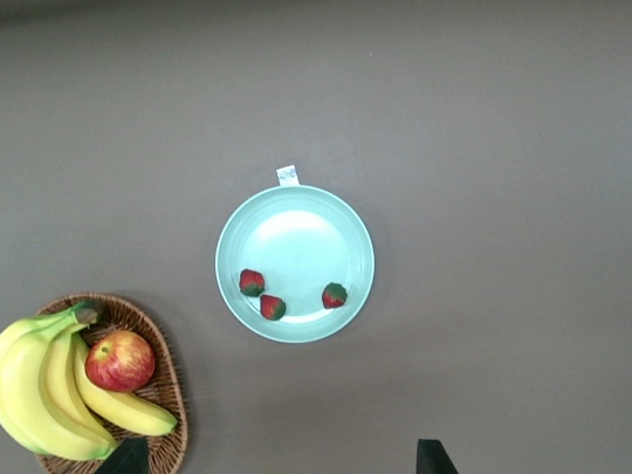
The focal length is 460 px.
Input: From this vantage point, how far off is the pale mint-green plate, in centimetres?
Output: 57.8
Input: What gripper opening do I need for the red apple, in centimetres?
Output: 7.6
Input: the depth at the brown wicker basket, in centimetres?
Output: 59.0
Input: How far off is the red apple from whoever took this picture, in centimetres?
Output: 52.5
